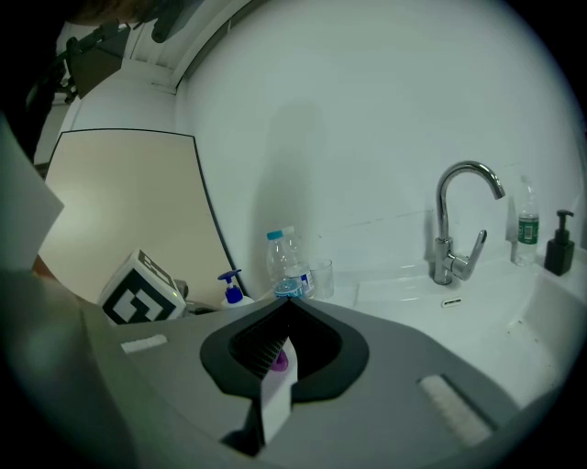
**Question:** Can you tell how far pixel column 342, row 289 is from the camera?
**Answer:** About 386 millimetres from the camera.

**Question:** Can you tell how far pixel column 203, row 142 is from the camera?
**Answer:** About 696 millimetres from the camera.

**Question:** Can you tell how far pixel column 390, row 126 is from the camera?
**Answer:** About 272 millimetres from the camera.

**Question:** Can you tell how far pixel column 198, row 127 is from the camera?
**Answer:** About 710 millimetres from the camera.

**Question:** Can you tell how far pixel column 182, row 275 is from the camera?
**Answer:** About 533 millimetres from the camera.

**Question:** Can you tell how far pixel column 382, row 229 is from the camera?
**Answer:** About 343 millimetres from the camera.

